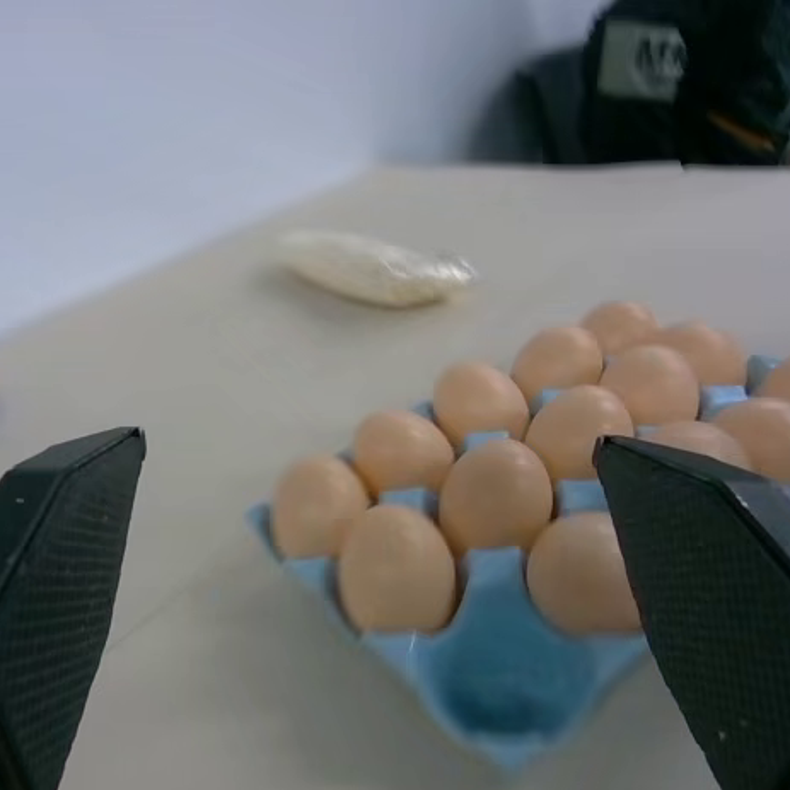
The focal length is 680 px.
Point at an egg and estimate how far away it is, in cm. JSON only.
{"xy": [398, 570], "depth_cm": 21.7}
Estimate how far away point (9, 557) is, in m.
0.06
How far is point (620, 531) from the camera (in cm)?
9.7
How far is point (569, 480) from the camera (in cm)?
24.9
